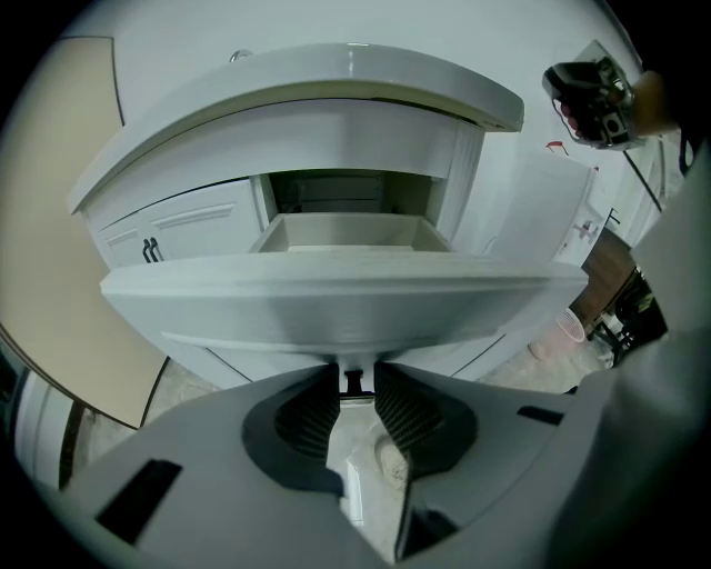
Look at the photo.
1. Find which of the surface at 310,208 and the surface at 299,137 lies farther from the camera. Reply in plain English.
Between the surface at 310,208 and the surface at 299,137, the greater distance from the camera belongs to the surface at 310,208.
2. Find which of the surface at 314,171 and the surface at 303,142 lies farther from the camera. Reply in plain English.
Between the surface at 314,171 and the surface at 303,142, the greater distance from the camera belongs to the surface at 314,171.
3. Find which of the surface at 381,435 and the surface at 496,219 lies farther from the camera. Reply in plain English.
Between the surface at 381,435 and the surface at 496,219, the greater distance from the camera belongs to the surface at 496,219.
4. The surface at 398,209: less than 0.2 m from camera?
No
5. Measure how far the surface at 398,209 and the surface at 496,219 are from each other. Reply in plain English.
Measured in 3D, the distance from the surface at 398,209 to the surface at 496,219 is 0.526 m.
